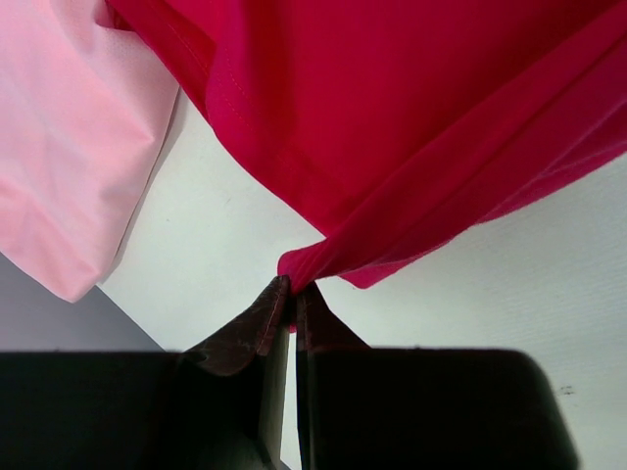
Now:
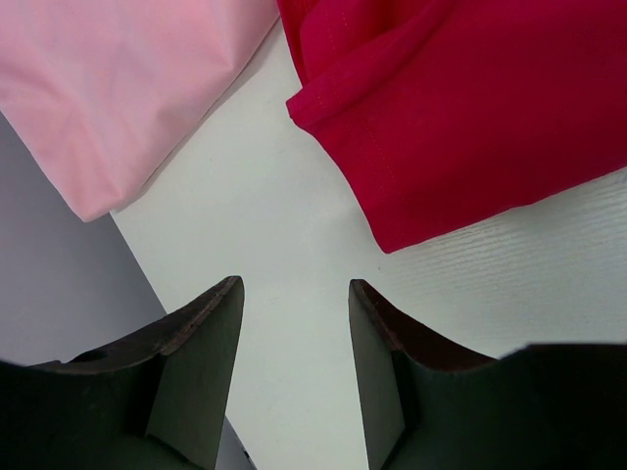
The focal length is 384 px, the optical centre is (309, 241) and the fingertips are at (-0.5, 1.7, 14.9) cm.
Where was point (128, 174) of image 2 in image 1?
[96, 252]
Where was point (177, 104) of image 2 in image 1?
[114, 183]
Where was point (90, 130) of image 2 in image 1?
[48, 218]
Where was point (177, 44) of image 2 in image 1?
[95, 130]
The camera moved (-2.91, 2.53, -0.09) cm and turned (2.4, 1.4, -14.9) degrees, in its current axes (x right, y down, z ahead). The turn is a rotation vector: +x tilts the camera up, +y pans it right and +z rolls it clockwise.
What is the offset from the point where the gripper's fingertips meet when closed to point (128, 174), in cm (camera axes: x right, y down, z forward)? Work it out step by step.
Same point in image 1: (96, 252)
Lens distortion: small
With the camera's turn undone = (96, 252) rotated by (-2.4, -1.4, 14.9) degrees = (86, 211)
Shift in x = 86 - 128 = -42 px
Pixels from centre = 86 - 309 = -223 px
Depth = (focal length * move right - pixels from centre * move ahead) / shift = (384 * (-2.91) - (-223) * (-0.09)) / (-42) = (-1117.44 - 20.07) / (-42) = -1137.51 / (-42) = 27.1 cm
Right of the camera = (x - centre x) * depth / focal length = (128 - 309) * 27.1 / 384 = -12.8 cm
Down from the camera = (y - centre y) * depth / focal length = (174 - 241) * 27.1 / 384 = -4.7 cm
Offset = (right, down, depth) - fingertips = (-12.8, -4.7, 27.1) - (-0.5, 1.7, 14.9) = (-12.3, -6.4, 12.2) cm
Is that point where the fingertips would close? no
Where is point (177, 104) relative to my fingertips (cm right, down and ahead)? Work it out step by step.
Same point in image 1: (114, 183)
Lens distortion: small
With the camera's turn undone = (114, 183) rotated by (-2.4, -1.4, 14.9) degrees = (123, 149)
Shift in x = 123 - 177 = -54 px
Pixels from centre = 123 - 309 = -186 px
Depth = (focal length * move right - pixels from centre * move ahead) / shift = (384 * (-2.91) - (-186) * (-0.09)) / (-54) = (-1117.44 - 16.74) / (-54) = -1134.18 / (-54) = 21.0 cm
Right of the camera = (x - centre x) * depth / focal length = (177 - 309) * 21.0 / 384 = -7.2 cm
Down from the camera = (y - centre y) * depth / focal length = (104 - 241) * 21.0 / 384 = -7.5 cm
Offset = (right, down, depth) - fingertips = (-7.2, -7.5, 21.0) - (-0.5, 1.7, 14.9) = (-6.7, -9.2, 6.1) cm
Is that point where the fingertips would close? no
